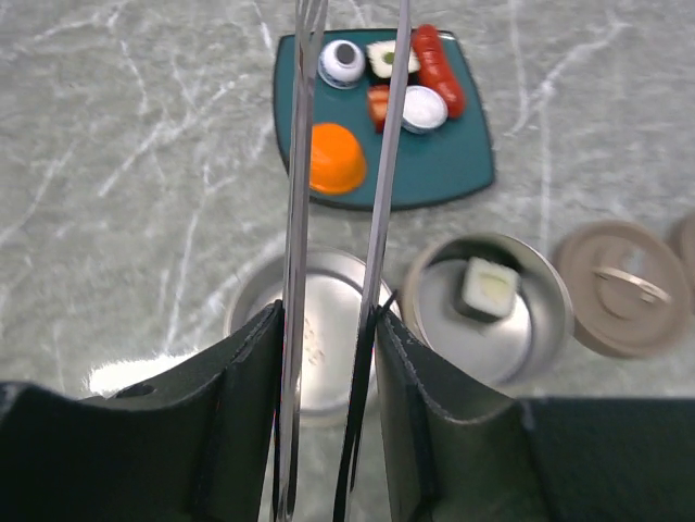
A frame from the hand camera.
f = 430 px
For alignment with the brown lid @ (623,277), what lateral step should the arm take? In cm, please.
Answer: 21.5 centimeters to the right, more or less.
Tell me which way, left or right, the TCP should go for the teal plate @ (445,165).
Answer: I'd say right.
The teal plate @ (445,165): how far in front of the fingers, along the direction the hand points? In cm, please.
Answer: Estimated 21.7 centimeters.
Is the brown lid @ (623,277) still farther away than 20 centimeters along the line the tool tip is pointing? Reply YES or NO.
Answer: NO
